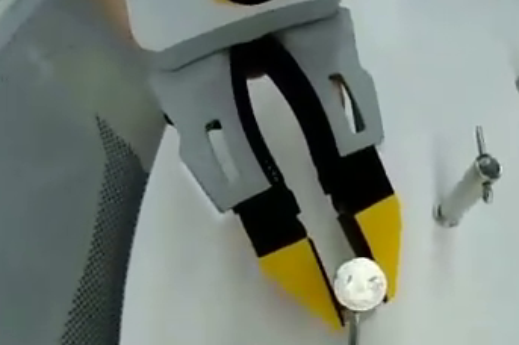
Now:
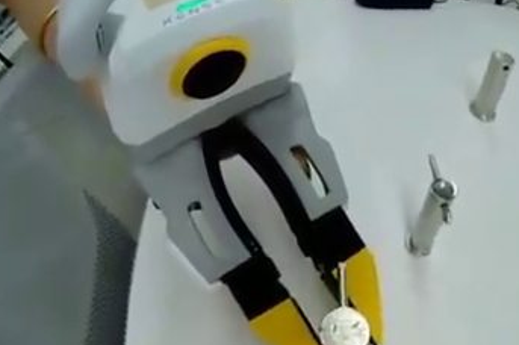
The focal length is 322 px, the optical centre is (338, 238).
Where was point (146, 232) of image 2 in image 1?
[158, 161]
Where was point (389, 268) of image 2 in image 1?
[413, 227]
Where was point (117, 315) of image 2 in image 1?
[121, 243]
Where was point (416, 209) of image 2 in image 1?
[452, 181]
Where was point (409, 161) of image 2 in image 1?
[449, 124]
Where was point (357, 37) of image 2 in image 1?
out of view
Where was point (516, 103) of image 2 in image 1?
out of view
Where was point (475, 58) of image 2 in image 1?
out of view
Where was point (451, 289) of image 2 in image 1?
[472, 266]
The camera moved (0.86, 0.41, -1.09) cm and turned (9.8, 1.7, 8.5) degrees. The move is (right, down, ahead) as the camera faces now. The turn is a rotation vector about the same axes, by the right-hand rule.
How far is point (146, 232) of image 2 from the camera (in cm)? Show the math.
Match in image 1: (158, 161)
Lens distortion: too large to triangulate
Estimated depth: about 21.4 cm
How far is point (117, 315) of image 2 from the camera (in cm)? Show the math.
Match in image 1: (121, 243)
Lens distortion: too large to triangulate
Estimated depth: about 28.6 cm
